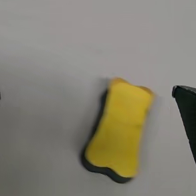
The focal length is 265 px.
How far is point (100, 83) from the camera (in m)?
0.220
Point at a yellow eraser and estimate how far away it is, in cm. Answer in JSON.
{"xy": [119, 128], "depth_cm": 18.7}
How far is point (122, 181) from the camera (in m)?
0.175
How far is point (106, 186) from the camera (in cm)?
17.5
